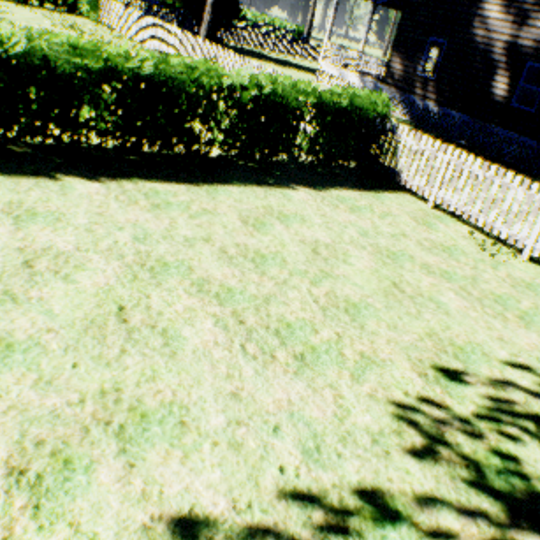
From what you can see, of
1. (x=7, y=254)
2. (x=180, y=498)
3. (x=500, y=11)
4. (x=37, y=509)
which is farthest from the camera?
(x=500, y=11)

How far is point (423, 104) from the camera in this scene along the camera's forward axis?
24.2m

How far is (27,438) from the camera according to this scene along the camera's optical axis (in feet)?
13.4

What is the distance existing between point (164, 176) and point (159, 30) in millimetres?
16303

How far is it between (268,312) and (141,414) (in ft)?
7.50

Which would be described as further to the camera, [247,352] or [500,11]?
[500,11]

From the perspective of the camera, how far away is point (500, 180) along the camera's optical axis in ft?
35.5

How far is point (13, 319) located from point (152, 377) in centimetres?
145

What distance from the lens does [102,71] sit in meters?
10.2

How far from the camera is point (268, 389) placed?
5205mm

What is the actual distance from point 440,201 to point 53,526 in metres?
10.4

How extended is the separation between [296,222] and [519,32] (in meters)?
15.9

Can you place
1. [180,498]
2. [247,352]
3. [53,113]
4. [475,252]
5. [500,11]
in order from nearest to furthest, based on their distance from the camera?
[180,498]
[247,352]
[53,113]
[475,252]
[500,11]

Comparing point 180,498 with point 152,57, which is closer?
point 180,498

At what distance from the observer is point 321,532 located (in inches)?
154

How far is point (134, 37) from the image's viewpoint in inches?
1022

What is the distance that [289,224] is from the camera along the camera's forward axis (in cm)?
929

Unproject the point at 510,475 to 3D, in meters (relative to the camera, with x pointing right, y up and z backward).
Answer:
(2.12, -1.80, -4.87)

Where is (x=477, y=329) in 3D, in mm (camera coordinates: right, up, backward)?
(2754, -785, -7344)

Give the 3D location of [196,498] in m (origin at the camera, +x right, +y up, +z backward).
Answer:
(-0.50, -1.58, -3.93)

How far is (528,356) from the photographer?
7.00m

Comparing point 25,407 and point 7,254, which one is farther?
point 7,254

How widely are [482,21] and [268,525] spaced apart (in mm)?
22498
